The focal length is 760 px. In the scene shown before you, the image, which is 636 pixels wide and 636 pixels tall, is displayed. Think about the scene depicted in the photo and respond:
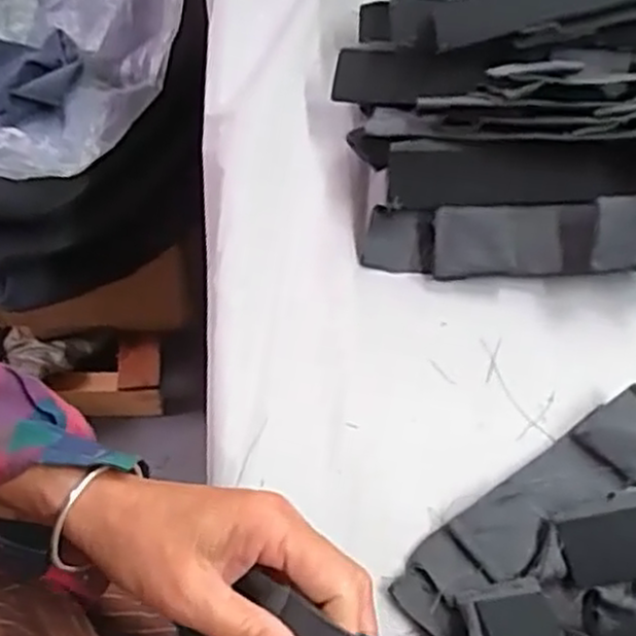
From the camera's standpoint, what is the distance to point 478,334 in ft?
1.736

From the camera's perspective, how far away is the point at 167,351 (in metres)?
1.213

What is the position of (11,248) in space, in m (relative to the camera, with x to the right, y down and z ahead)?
(-0.370, -0.082, 0.909)

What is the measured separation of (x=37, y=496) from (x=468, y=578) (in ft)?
0.817

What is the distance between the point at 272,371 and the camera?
1.643 feet

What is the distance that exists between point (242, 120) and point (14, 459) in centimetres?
38.1

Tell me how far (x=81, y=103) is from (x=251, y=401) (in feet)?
2.055

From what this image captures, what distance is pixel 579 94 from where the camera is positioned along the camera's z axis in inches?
20.52

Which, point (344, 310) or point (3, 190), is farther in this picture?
point (3, 190)

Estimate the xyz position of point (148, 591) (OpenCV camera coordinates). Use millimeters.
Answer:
(-66, 106, 279)

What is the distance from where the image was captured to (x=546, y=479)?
465mm

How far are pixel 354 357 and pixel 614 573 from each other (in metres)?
0.200

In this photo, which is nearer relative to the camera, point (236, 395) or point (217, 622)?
point (217, 622)

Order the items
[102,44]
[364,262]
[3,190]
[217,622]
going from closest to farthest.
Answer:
[217,622] < [364,262] < [3,190] < [102,44]

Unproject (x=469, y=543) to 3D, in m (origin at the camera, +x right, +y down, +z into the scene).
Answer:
(0.087, 0.131, 0.436)

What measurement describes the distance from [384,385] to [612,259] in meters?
0.166

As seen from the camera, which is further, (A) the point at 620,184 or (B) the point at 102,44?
(B) the point at 102,44

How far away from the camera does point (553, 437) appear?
1.608ft

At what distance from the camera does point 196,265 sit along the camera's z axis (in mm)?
1177

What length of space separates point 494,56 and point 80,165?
0.506 metres

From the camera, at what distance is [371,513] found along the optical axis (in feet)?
1.477

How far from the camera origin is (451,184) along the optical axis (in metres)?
0.548

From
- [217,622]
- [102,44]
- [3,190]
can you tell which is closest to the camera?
[217,622]
